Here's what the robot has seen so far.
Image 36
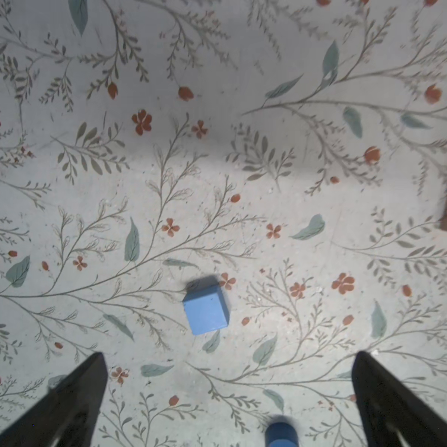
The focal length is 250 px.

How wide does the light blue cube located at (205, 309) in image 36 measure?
3.3 cm.
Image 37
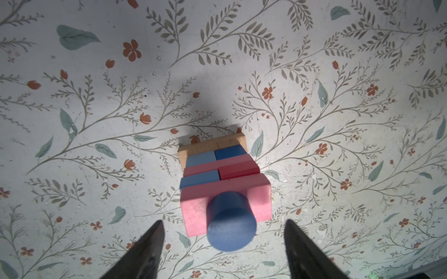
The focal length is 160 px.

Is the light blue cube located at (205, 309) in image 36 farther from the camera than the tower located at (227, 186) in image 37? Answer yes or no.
Yes.
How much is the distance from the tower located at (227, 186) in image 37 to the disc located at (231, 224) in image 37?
2.4 cm.
